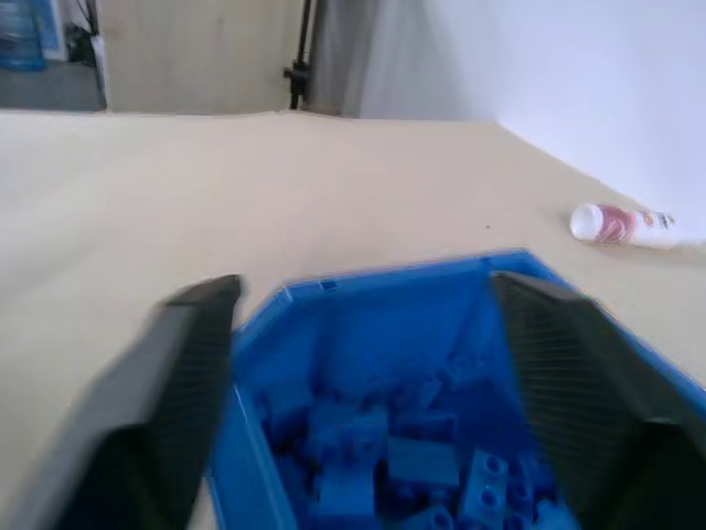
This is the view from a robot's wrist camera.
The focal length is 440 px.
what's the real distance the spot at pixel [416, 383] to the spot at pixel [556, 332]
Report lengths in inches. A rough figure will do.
7 inches
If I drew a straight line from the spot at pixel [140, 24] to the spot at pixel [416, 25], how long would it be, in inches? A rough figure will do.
23 inches
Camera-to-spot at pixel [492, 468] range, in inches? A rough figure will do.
8 inches
